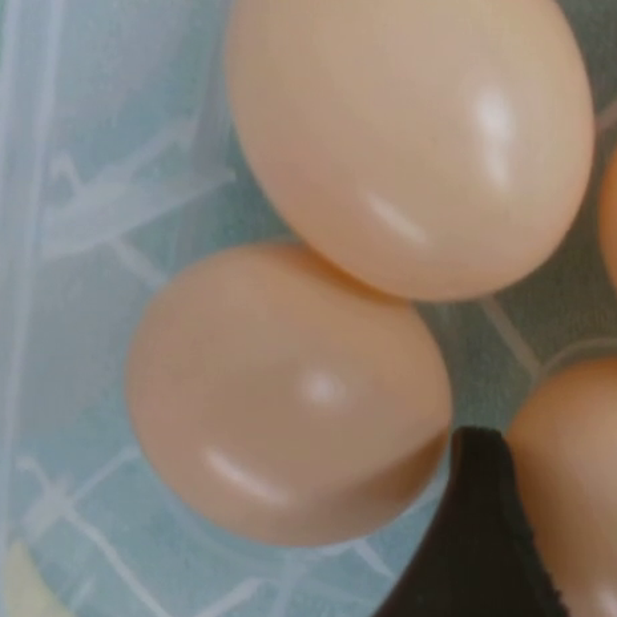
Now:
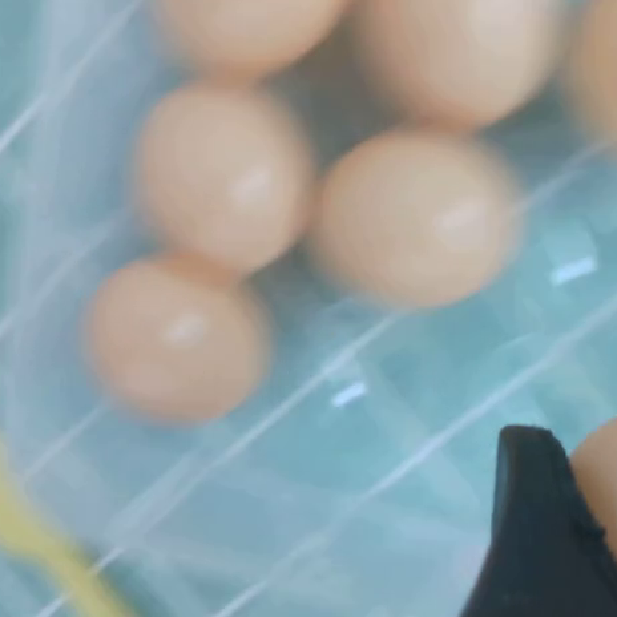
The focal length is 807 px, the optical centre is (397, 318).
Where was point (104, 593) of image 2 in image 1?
out of view
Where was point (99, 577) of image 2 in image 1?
out of view
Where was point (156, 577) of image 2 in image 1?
out of view
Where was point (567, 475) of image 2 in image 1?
on the gripper
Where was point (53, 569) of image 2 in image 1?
out of view
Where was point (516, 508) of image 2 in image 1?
on the gripper
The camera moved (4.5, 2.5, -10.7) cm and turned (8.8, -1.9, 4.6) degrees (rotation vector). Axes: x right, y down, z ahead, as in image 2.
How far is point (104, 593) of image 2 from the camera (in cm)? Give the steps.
In image 1: out of view, so can't triangulate
Estimated depth ≈ 27.6 cm
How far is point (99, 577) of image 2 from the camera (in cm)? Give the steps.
In image 1: out of view, so can't triangulate
Estimated depth ≈ 27.6 cm
